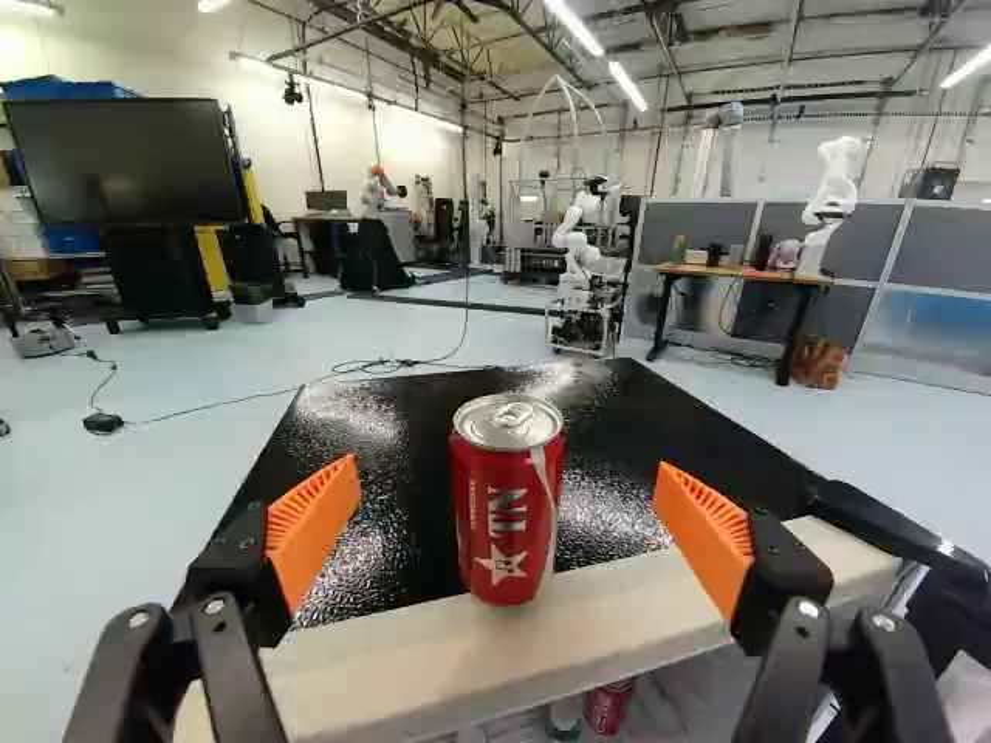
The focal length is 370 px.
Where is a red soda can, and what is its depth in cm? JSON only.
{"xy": [607, 703], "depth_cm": 44.8}
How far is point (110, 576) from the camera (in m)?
1.05
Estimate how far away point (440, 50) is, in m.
6.42
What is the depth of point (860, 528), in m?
0.25
